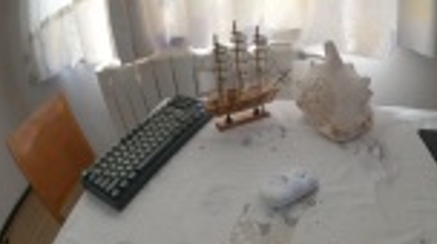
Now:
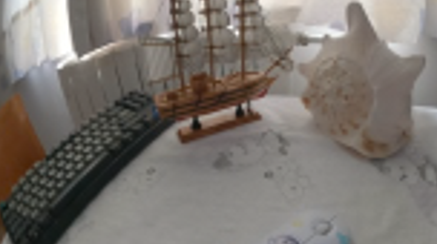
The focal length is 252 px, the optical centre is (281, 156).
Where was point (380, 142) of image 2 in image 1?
[344, 131]
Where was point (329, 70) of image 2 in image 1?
[311, 86]
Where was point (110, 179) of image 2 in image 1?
[174, 152]
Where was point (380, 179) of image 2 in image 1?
[340, 153]
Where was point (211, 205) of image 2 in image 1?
[241, 164]
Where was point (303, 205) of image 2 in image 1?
[292, 165]
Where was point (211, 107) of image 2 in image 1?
[239, 109]
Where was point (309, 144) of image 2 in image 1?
[299, 132]
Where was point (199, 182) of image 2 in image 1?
[233, 153]
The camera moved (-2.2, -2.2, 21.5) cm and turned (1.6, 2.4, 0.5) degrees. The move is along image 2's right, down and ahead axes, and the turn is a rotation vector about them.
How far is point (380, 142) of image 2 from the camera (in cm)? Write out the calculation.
Match in image 1: (344, 131)
Lens distortion: too large to triangulate
Estimated depth ≈ 31.7 cm
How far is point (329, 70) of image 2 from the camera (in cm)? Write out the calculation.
Match in image 1: (311, 86)
Lens distortion: too large to triangulate
Estimated depth ≈ 32.6 cm
